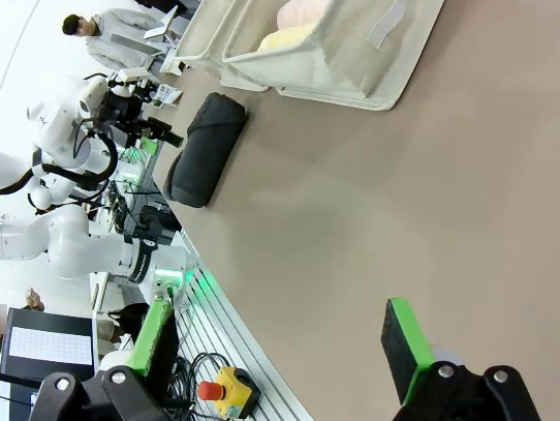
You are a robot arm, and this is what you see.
### which is deeper the spot at pixel (118, 254) or the spot at pixel (79, 340)
spot at pixel (79, 340)

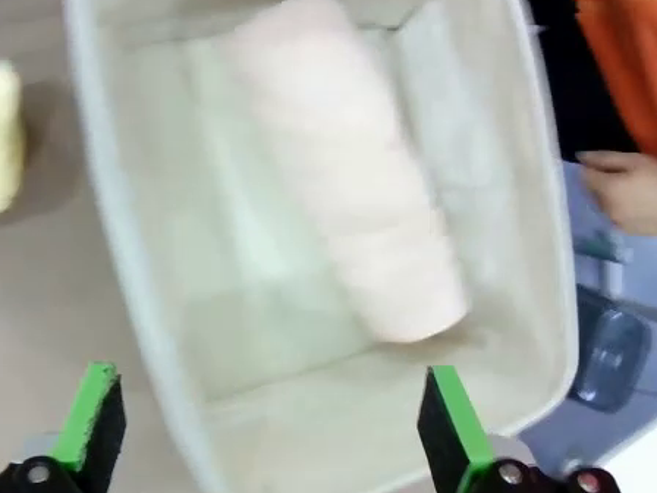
### which is deeper the spot at pixel (15, 486) or the spot at pixel (15, 245)
spot at pixel (15, 245)

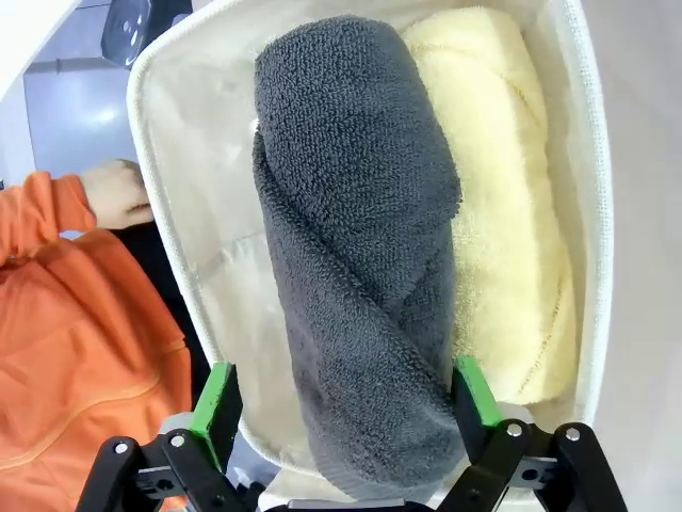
### which is deeper the spot at pixel (490, 273) or the spot at pixel (616, 264)
spot at pixel (616, 264)

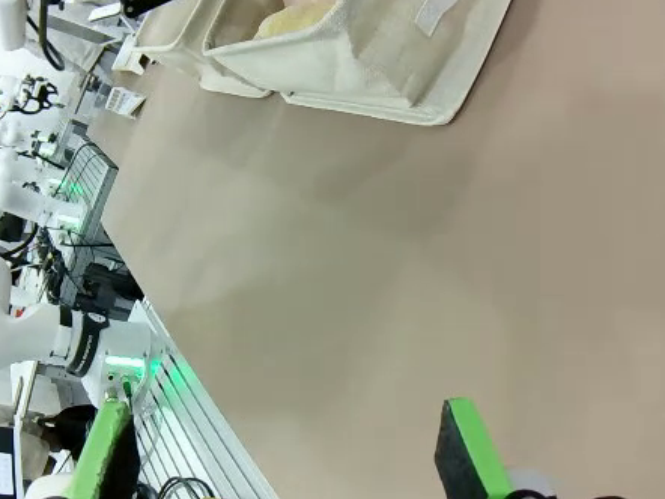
### which is deeper the spot at pixel (468, 105) or the spot at pixel (343, 27)
spot at pixel (468, 105)

